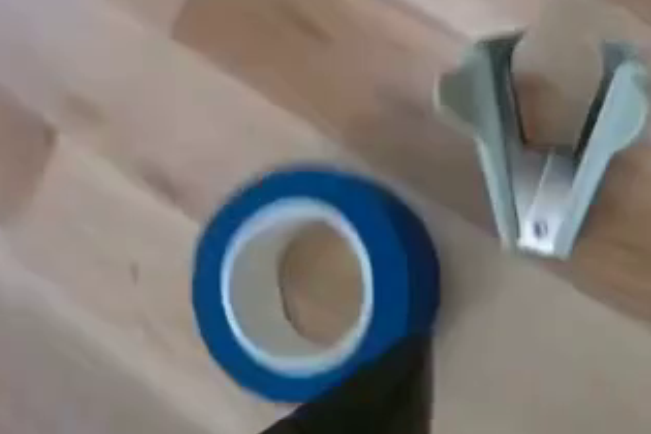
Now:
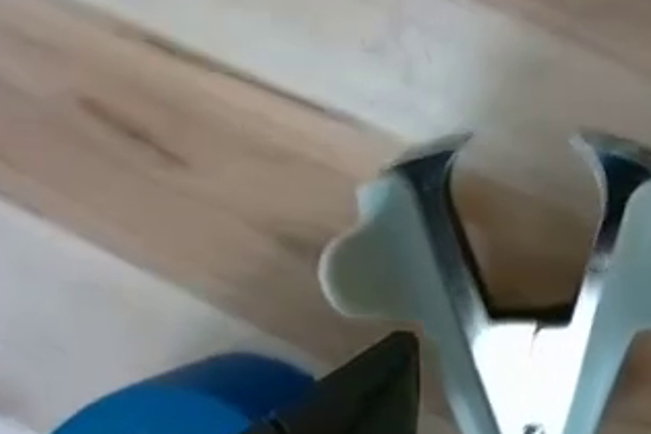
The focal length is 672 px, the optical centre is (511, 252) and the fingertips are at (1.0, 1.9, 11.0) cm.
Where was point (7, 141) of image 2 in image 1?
[213, 20]
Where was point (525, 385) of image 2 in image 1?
[539, 195]
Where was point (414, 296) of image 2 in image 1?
[482, 121]
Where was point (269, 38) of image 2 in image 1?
out of view
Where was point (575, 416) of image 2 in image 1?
[568, 217]
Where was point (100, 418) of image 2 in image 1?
[267, 184]
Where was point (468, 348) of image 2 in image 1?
[508, 162]
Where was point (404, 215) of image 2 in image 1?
[481, 71]
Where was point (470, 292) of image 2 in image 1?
[514, 128]
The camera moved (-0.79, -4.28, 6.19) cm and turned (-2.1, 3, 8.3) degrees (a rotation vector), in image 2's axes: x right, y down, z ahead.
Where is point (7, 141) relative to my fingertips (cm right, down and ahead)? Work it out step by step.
Match in image 1: (213, 20)
Lens distortion: small
With the camera's turn undone = (213, 20) rotated by (2.1, -3, -8.3) degrees = (132, 36)
Shift in x = 132 − 7 = 125 px
Pixels from centre = 132 − 511 = -379 px
Depth = (focal length × move right − pixels from centre × move ahead) / shift = (672 × (-0.79) − (-379) × 6.19) / 125 = (-530.88 − (-2346.01)) / 125 = 1815.13 / 125 = 14.5 cm
Right of the camera = (x − centre x) × depth / focal length = (7 − 511) × 14.5 / 672 = -10.9 cm
Down from the camera = (y − centre y) × depth / focal length = (141 − 252) × 14.5 / 672 = -2.4 cm
Offset = (right, down, depth) − fingertips = (-10.9, -2.4, 14.5) − (1.0, 1.9, 11.0) = (-11.9, -4.3, 3.5) cm
Would the fingertips close on that exact spot? no
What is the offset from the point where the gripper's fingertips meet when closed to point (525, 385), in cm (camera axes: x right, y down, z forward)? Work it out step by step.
Match in image 1: (539, 195)
Lens distortion: small
With the camera's turn undone = (539, 195) rotated by (2.1, -3, -8.3) degrees = (494, 169)
Shift in y = 169 − 385 = -216 px
Pixels from centre = 169 − 252 = -83 px
Depth = (focal length × move down − pixels from centre × move ahead) / shift = (672 × (-4.28) − (-83) × 6.19) / (-216) = (-2876.16 − (-513.77)) / (-216) = -2362.39 / (-216) = 10.9 cm
Right of the camera = (x − centre x) × depth / focal length = (525 − 511) × 10.9 / 672 = 0.2 cm
Down from the camera = (y − centre y) × depth / focal length = (385 − 252) × 10.9 / 672 = 2.2 cm
Offset = (right, down, depth) − fingertips = (0.2, 2.2, 10.9) − (1.0, 1.9, 11.0) = (-0.8, 0.3, -0.1) cm
Would the fingertips close on that exact spot? yes
